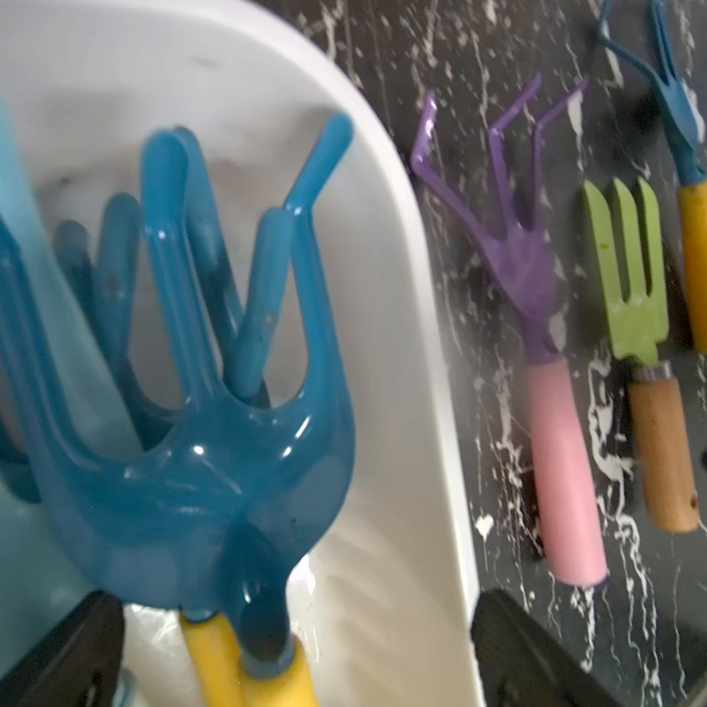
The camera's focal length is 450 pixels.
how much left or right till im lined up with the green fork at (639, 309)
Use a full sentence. Measured sideways from the fingers, the position of the green fork is 18.6 cm right.
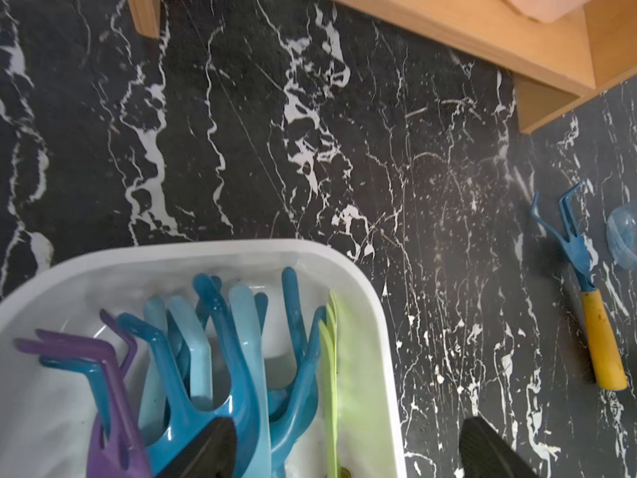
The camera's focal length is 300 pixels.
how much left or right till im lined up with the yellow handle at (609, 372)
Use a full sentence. Measured sideways from the fingers, the position of the yellow handle at (609, 372) is 26.5 cm right.
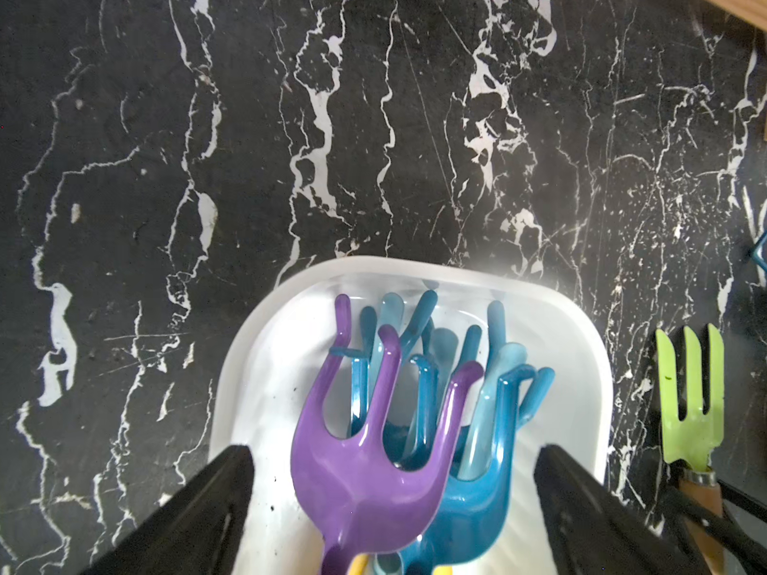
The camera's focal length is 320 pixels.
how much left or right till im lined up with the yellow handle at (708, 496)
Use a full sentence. Measured sideways from the fingers, the position of the yellow handle at (708, 496) is 22.7 cm right.
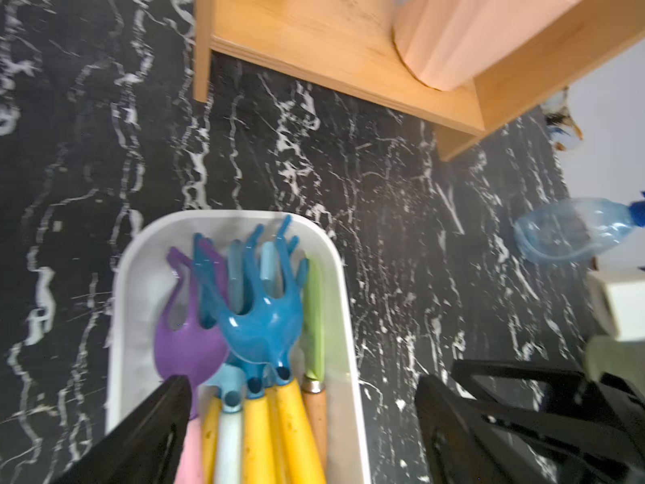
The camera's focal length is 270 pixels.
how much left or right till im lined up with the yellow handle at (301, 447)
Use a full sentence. Measured sideways from the fingers, the position of the yellow handle at (301, 447) is 0.3 cm left.
